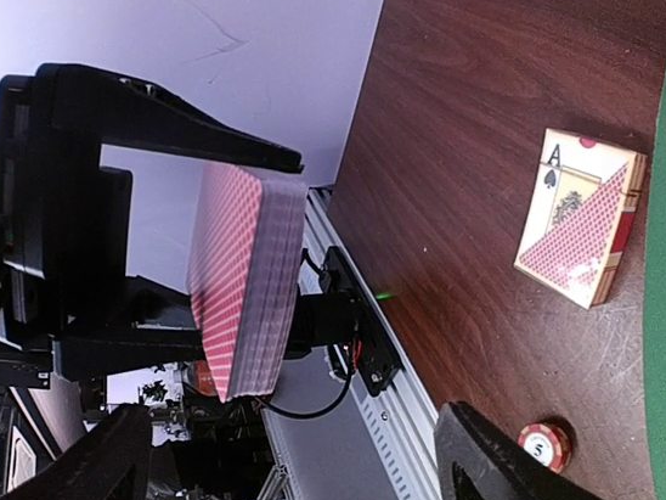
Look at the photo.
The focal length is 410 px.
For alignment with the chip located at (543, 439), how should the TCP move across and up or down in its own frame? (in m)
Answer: Right by 0.166 metres and down by 0.132 metres.
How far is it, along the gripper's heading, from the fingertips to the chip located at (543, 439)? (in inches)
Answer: 2.6 inches.
